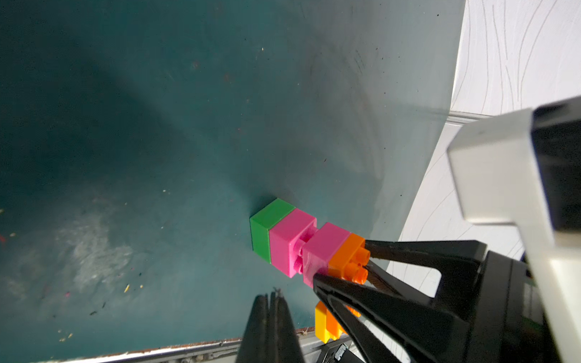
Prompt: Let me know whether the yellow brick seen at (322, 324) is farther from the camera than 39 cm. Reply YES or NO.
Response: NO

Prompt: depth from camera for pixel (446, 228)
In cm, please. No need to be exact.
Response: 78 cm from the camera.

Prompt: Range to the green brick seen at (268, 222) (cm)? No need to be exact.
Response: The green brick seen at (268, 222) sits about 17 cm away.

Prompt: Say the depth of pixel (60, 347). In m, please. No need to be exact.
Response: 0.10 m, roughly.

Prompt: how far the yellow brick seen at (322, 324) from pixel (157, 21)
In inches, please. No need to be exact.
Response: Approximately 7 in.

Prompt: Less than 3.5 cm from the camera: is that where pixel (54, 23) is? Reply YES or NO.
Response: NO

